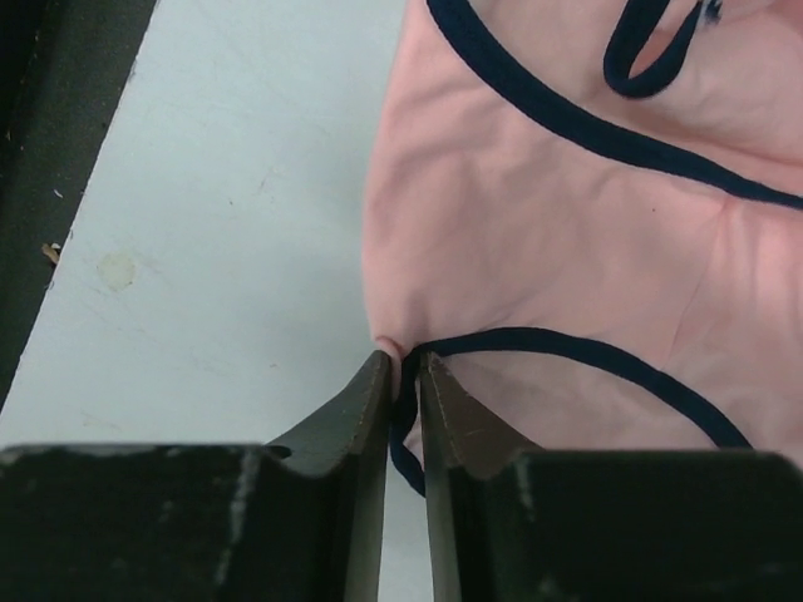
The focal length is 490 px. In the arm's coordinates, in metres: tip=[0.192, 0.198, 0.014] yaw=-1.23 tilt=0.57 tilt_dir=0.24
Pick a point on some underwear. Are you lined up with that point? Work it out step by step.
Underwear: at (565, 240)
Going straight down, the gripper lands at: (403, 359)
Offset right in the picture ≈ 0.047 m
Offset up in the picture ≈ 0.035 m
Picture right, in the arm's axes = (cos(yaw), sin(yaw)) = (cos(-1.23), sin(-1.23)) = (0.334, -0.942)
Picture up, in the arm's axes = (-sin(yaw), cos(yaw)) = (0.942, 0.334)
Move = offset right × picture right + offset up × picture up = 0.047 × (0.334, -0.942) + 0.035 × (0.942, 0.334) = (0.049, -0.033) m
Goal = tip + move = (0.192, 0.198) + (0.049, -0.033) = (0.241, 0.165) m
Distance to move = √(0.049² + (-0.033)²) = 0.059 m
Lined up (within 0.02 m)? 0.059 ≥ 0.02, so no
